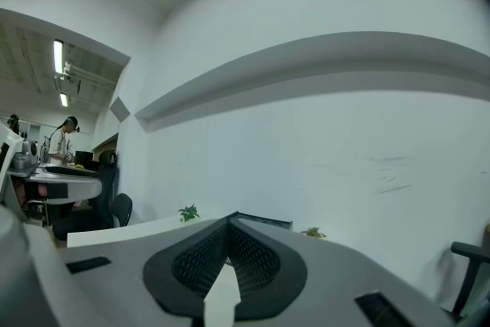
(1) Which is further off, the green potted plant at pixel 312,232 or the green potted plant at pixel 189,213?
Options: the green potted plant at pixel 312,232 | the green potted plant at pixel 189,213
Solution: the green potted plant at pixel 189,213
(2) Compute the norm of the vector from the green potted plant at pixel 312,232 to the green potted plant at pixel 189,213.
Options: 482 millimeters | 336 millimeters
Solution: 482 millimeters
